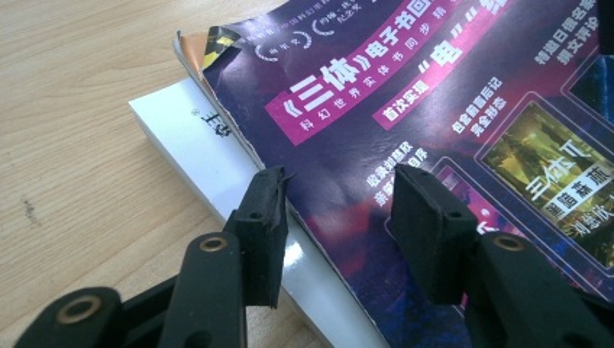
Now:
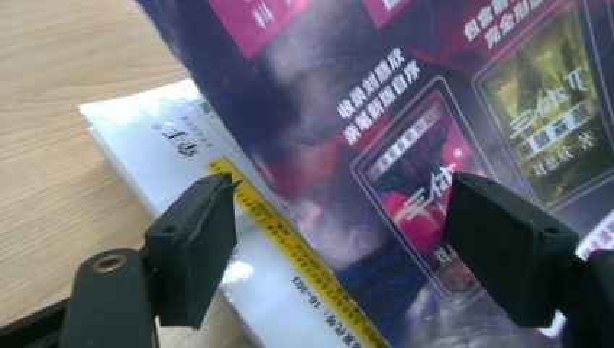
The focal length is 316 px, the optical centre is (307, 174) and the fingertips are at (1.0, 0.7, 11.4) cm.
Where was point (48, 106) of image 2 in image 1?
[94, 90]
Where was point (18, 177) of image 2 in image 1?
[73, 156]
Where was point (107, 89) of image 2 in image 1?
[145, 71]
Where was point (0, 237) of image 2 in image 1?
[63, 209]
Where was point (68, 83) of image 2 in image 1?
[110, 67]
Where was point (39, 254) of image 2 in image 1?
[96, 224]
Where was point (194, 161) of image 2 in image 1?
[231, 140]
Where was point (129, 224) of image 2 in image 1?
[172, 196]
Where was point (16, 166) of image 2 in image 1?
[71, 145]
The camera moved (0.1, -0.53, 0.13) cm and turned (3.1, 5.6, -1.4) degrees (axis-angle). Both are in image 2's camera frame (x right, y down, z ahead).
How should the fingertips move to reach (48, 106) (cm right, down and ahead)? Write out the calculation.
Match in image 1: (94, 90)
Lens distortion: small
With the camera's turn undone = (94, 90) rotated by (-3.1, -5.6, 1.4) degrees = (51, 97)
Disparity in y = 97 − 106 = -9 px, too small to triangulate
Depth ≈ 15.8 cm
Right of the camera = (x − centre x) × depth ÷ focal length = (48 − 307) × 15.8 ÷ 316 = -13.0 cm
Down from the camera = (y − centre y) × depth ÷ focal length = (106 − 174) × 15.8 ÷ 316 = -3.4 cm
From the fingertips = (right, down, depth) − fingertips = (-13.0, -3.4, 15.8) − (1.0, 0.7, 11.4) = (-14.0, -4.1, 4.4) cm
Between the fingers? no
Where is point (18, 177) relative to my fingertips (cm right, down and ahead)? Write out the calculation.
Match in image 1: (73, 156)
Lens distortion: small, but the parallax is too slight for a reliable depth
Depth ≈ 13.5 cm
Right of the camera ≈ -12.5 cm
Down from the camera ≈ 0.1 cm
From the fingertips = (right, down, depth) − fingertips = (-12.5, 0.1, 13.5) − (1.0, 0.7, 11.4) = (-13.5, -0.6, 2.1) cm
Between the fingers? no
